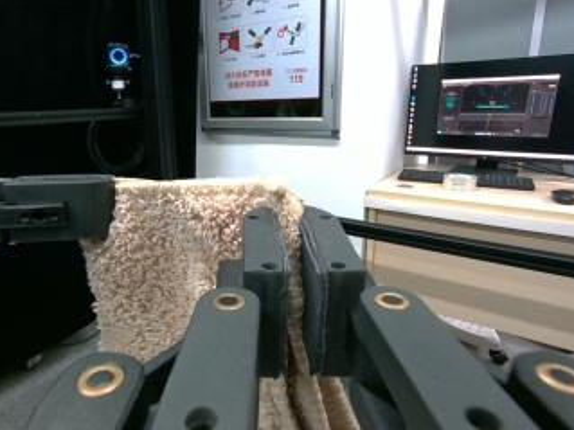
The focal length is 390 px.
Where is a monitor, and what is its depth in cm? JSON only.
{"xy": [510, 108], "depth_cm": 139.1}
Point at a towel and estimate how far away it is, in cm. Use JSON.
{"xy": [168, 243], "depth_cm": 14.6}
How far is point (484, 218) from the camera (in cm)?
113.2
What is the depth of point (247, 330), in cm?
6.1
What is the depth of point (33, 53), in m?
1.185
